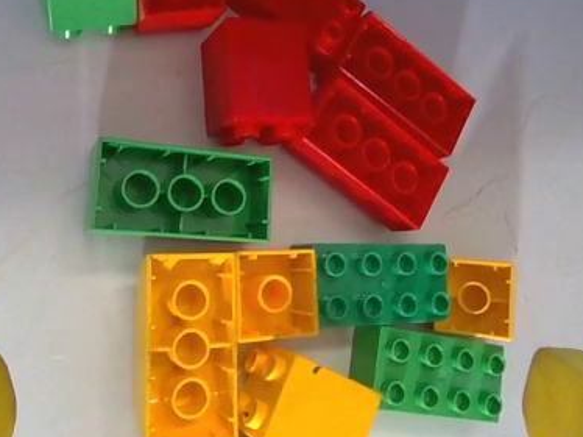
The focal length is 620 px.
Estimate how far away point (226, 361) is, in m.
0.21
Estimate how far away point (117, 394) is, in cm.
21.5
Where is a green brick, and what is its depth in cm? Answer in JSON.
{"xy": [151, 189], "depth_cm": 21.4}
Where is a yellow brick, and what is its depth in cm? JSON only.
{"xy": [304, 411], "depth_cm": 20.8}
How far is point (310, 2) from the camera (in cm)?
24.9
